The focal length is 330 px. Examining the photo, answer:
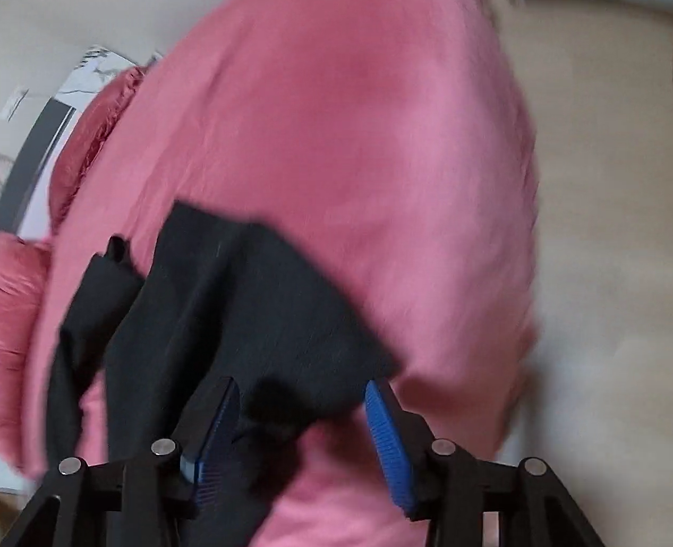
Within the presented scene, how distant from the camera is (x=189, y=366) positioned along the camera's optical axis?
0.543 feet

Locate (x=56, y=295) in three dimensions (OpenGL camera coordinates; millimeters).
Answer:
(-777, -46, -664)

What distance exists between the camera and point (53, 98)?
118.3cm

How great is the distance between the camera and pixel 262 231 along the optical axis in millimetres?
181

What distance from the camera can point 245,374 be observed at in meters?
0.16

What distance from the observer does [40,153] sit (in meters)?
1.19

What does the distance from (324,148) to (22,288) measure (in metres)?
1.20

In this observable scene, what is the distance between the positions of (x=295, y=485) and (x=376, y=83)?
0.801 ft

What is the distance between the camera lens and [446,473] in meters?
0.07

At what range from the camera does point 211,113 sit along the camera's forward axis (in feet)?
1.08

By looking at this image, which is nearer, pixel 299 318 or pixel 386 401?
pixel 386 401

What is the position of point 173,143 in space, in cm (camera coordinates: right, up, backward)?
(-20.8, 17.6, -36.7)

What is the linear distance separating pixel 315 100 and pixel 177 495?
24.8 cm

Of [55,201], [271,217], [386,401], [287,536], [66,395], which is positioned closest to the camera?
[386,401]

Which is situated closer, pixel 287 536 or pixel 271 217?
pixel 287 536

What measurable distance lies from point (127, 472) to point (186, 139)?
38.1cm

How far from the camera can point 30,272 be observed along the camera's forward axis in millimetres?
758

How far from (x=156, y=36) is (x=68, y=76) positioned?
62.2cm

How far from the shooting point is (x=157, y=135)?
434 mm

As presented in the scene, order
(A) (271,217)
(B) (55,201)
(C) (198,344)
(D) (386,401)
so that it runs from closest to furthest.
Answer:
(D) (386,401) < (C) (198,344) < (A) (271,217) < (B) (55,201)

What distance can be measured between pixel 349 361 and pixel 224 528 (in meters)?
0.12

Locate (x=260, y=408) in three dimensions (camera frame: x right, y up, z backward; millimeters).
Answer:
(-36, -66, -146)

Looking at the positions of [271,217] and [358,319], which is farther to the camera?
[271,217]
